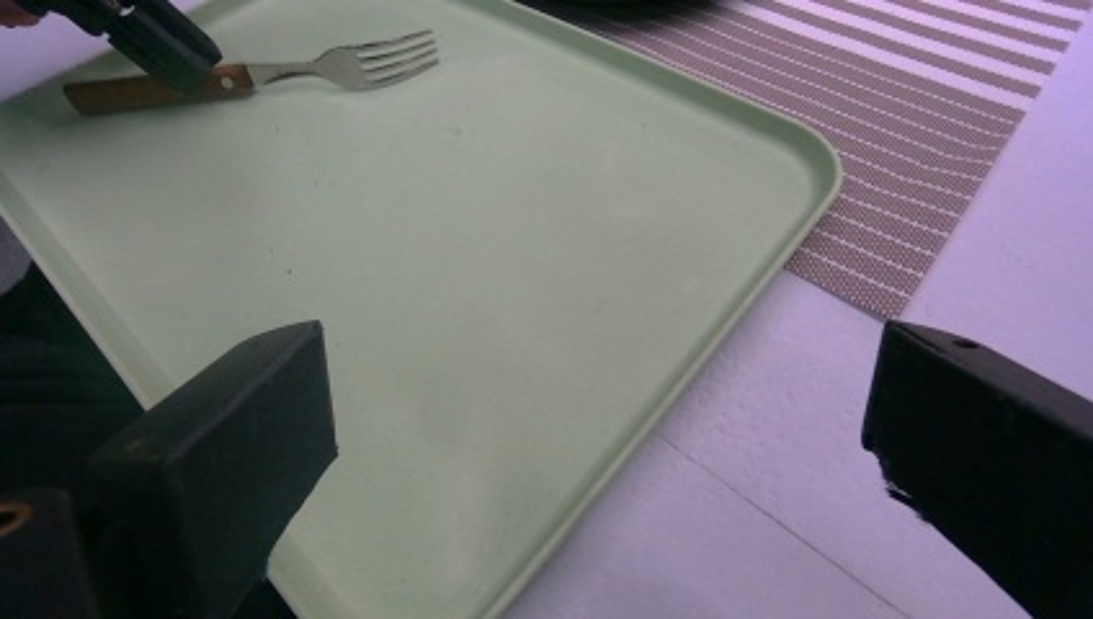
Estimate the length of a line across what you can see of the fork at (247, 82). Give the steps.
Physical size ≈ 20.3 cm
Opposite edges: (75, 108), (437, 54)
Apparent size = √((437 - 75)² + (108 - 54)²) = 366 px
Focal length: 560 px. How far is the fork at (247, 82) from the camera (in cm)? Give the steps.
Distance from the camera = focal length × physical size / apparent size = 560 × 20.3 / 366 = 31.1 cm
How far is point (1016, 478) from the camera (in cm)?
6.9
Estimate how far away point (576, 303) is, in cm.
22.0
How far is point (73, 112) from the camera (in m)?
0.315
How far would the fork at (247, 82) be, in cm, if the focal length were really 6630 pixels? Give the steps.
Distance from the camera = focal length × physical size / apparent size = 6630 × 20.3 / 366 = 367.7 cm
